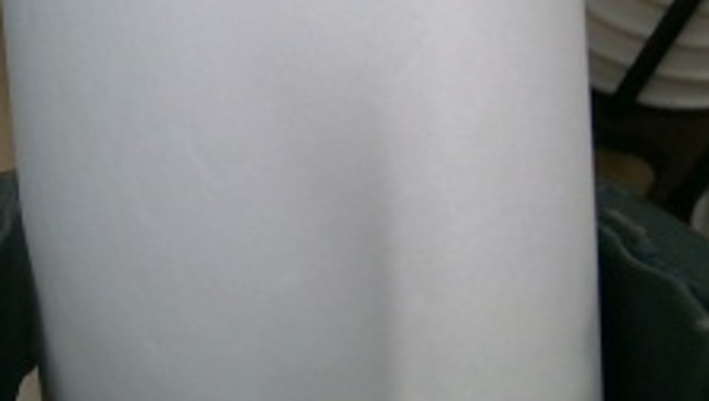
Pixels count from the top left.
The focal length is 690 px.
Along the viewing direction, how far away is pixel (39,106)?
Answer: 0.067 meters.
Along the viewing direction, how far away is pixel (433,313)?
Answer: 0.067 meters.
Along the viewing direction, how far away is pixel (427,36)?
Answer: 0.065 meters.
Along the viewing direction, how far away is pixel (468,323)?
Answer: 0.069 meters.
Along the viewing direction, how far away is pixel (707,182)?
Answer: 0.220 meters.
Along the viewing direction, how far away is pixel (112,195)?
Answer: 0.064 meters.
